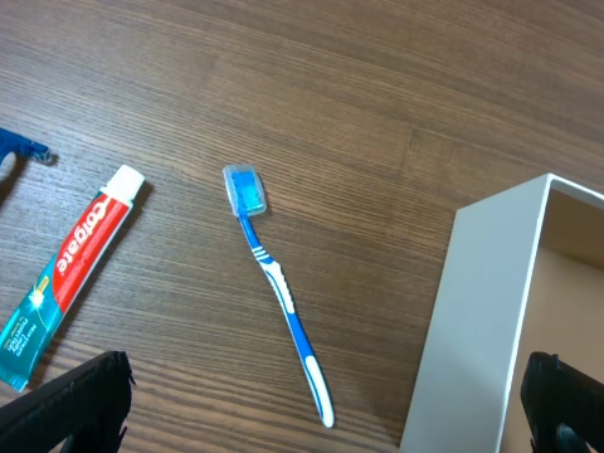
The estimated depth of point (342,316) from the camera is 29.2 centimetres.
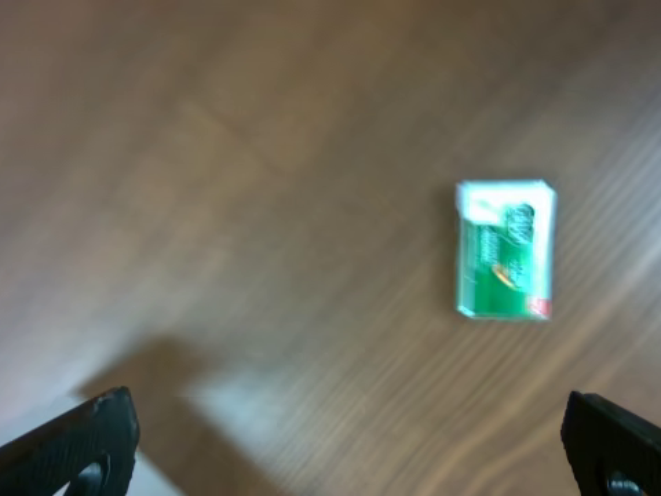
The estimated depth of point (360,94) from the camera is 33.1 centimetres.
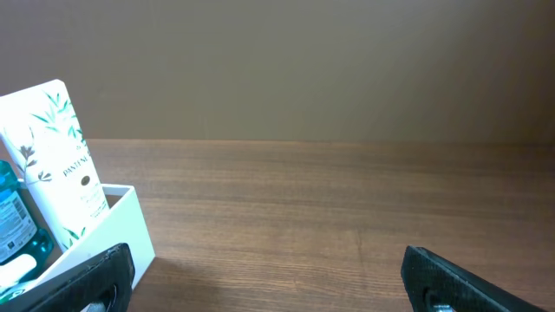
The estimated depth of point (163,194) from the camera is 45.9 centimetres.
